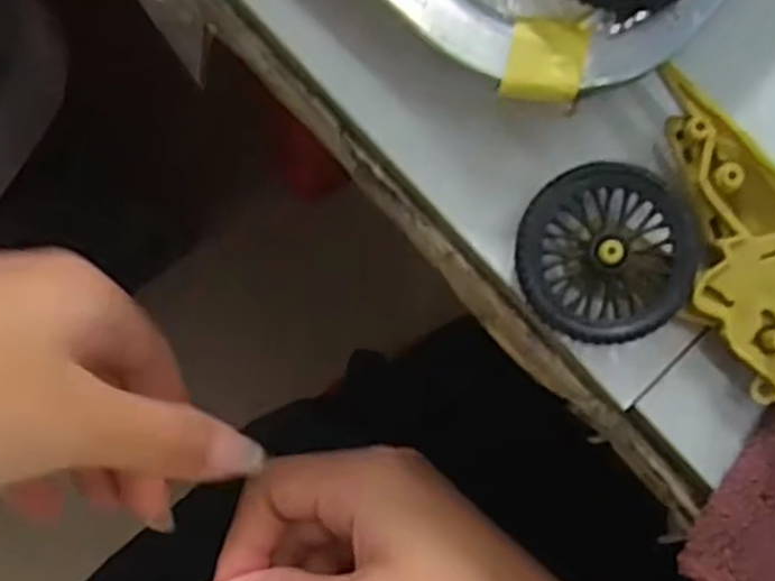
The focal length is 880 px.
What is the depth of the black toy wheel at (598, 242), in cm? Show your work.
Endpoints: (514, 252), (704, 252)
True span ≈ 4.1 cm
Span in the image = 704 − 514 = 190 px
Depth = focal length × true span ÷ span in the image = 880 × 4.1 ÷ 190 = 19.0 cm
